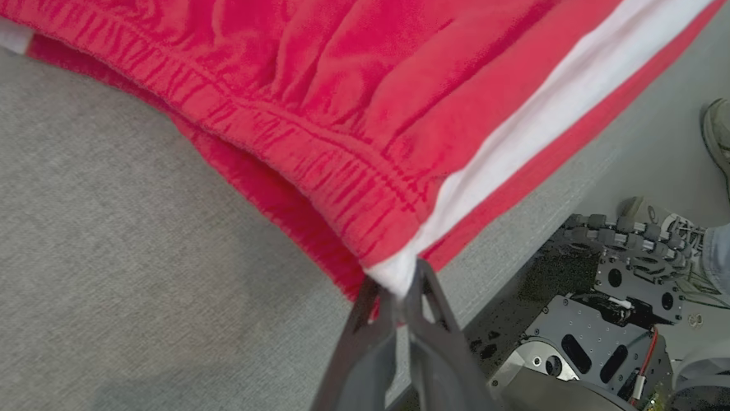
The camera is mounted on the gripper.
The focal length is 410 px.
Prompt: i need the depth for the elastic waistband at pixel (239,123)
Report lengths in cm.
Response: I'd say 14.4 centimetres.

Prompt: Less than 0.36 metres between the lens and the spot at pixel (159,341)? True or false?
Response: true

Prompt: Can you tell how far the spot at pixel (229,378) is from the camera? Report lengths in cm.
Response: About 18.4 centimetres from the camera.

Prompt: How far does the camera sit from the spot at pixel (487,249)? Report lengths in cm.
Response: 22.2 centimetres or so.

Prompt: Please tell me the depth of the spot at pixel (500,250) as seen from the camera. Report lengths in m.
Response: The spot at pixel (500,250) sits about 0.229 metres away.

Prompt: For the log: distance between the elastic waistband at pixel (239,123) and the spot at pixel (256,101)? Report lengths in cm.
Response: approx 1.2 centimetres

